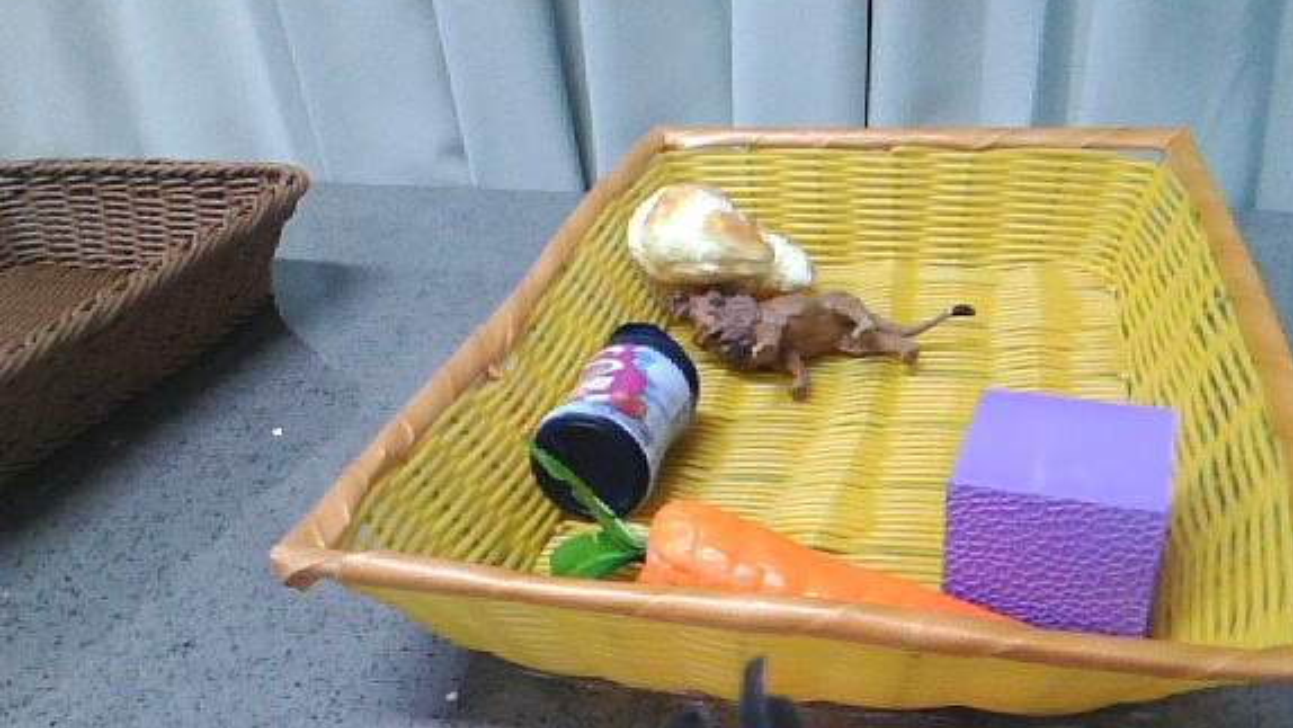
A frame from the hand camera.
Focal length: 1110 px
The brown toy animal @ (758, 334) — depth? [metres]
0.494

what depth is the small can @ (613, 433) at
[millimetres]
398

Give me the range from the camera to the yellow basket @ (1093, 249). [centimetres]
57.6

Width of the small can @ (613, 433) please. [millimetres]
45

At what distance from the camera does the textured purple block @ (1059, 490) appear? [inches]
12.4

